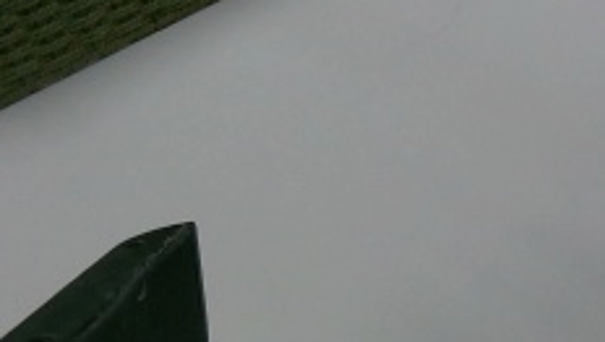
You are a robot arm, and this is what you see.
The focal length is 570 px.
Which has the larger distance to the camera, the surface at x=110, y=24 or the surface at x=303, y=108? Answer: The surface at x=110, y=24
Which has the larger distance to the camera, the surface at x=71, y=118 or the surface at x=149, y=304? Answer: The surface at x=71, y=118
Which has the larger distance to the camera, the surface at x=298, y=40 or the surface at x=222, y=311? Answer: The surface at x=298, y=40
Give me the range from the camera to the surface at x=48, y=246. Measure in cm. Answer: 31.4 centimetres
